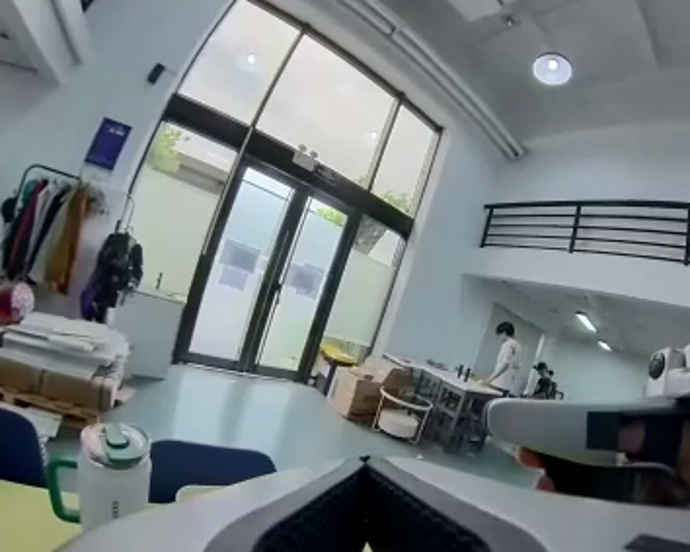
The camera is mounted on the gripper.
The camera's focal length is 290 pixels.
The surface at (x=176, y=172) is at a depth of 2.87 m.
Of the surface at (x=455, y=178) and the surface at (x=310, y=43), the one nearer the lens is the surface at (x=310, y=43).
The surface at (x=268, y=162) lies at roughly 3.32 m from the camera.
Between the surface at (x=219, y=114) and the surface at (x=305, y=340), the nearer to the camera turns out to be the surface at (x=219, y=114).
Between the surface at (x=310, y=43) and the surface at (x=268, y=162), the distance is 1.83 m.
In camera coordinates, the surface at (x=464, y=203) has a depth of 4.60 m.
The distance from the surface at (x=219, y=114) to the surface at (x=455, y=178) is 3.43 m.
